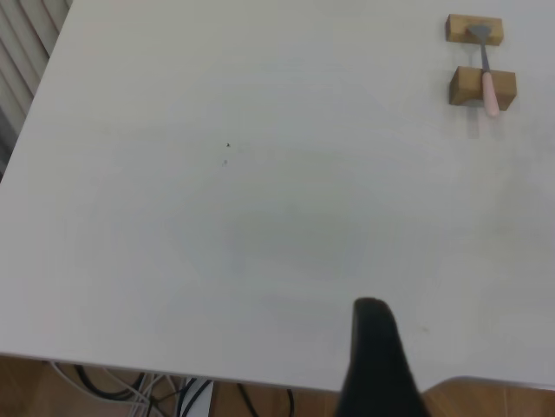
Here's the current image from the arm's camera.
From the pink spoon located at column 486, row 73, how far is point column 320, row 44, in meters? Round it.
0.19 m

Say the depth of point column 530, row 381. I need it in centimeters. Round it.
45 cm

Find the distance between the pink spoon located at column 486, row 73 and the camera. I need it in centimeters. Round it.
56 cm

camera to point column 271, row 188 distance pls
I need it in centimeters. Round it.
53 cm

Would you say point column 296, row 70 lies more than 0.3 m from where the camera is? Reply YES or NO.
YES

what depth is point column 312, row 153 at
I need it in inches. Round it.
22 in

